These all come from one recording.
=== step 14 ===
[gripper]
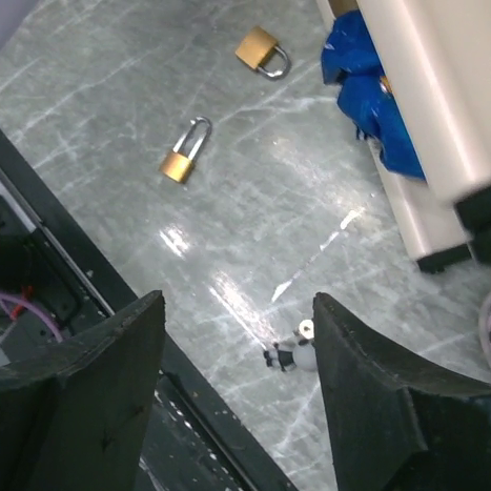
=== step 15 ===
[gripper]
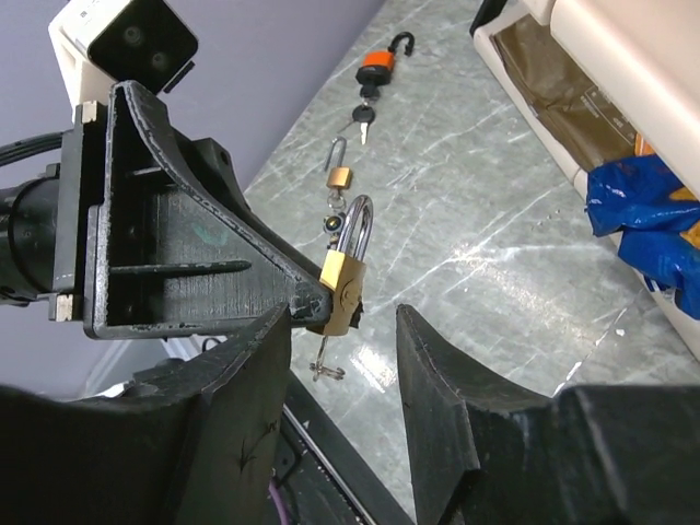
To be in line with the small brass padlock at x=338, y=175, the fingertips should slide 23 mm to the left.
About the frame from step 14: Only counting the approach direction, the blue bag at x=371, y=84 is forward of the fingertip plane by 177 mm.
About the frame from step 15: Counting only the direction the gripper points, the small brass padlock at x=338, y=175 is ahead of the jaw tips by 368 mm.
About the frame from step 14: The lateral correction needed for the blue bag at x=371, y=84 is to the right.
